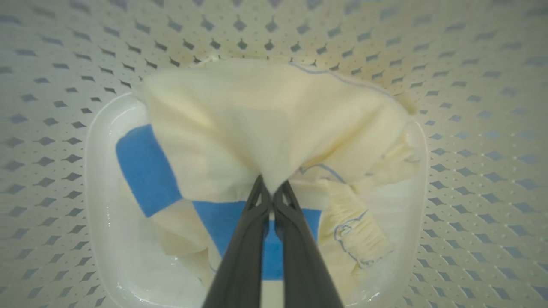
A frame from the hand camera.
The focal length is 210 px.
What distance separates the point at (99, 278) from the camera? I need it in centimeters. 14.2
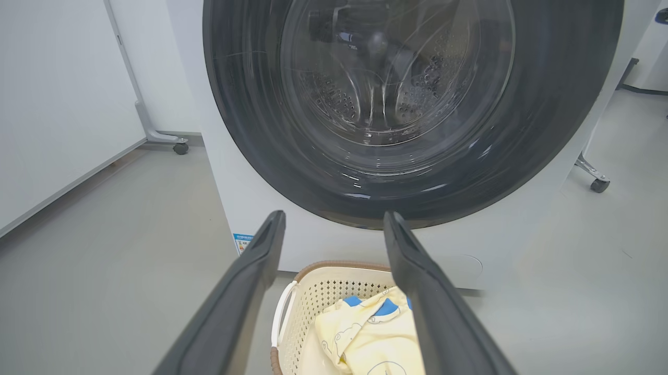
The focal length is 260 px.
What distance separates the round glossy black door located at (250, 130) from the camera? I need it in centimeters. 36.5
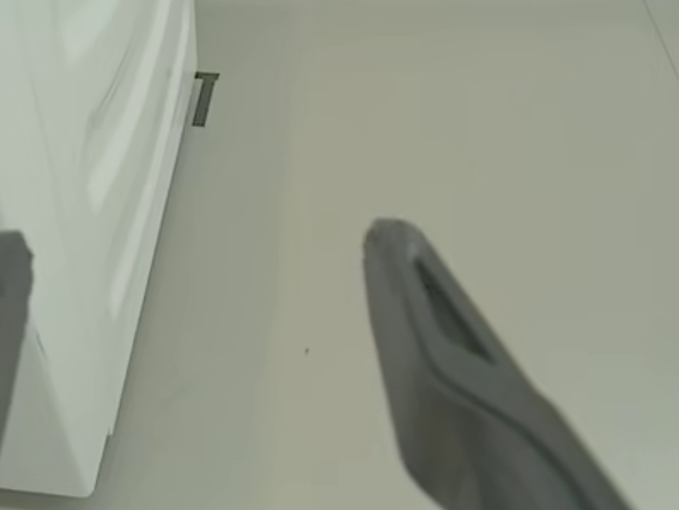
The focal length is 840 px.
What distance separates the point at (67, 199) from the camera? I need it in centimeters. 35.9
